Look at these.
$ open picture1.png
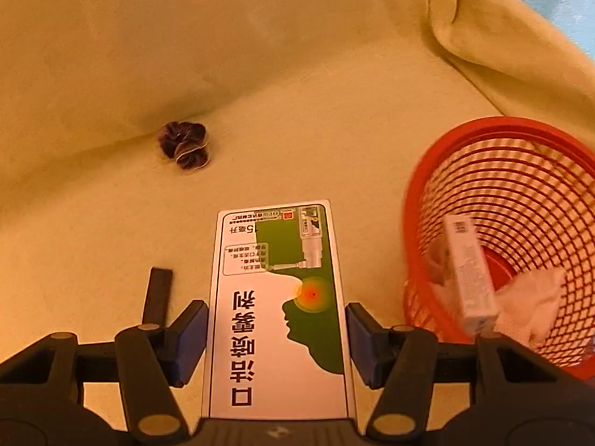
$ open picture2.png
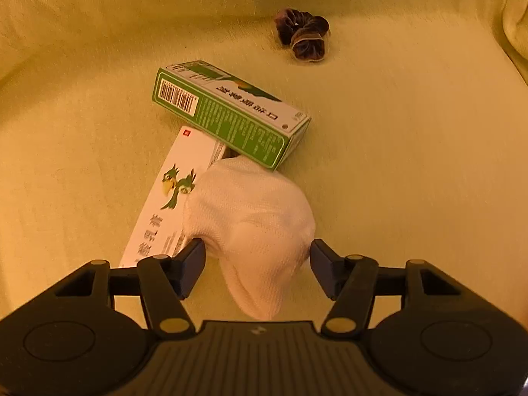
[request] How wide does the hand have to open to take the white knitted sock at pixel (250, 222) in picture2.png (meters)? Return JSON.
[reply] {"result_m": 0.073}
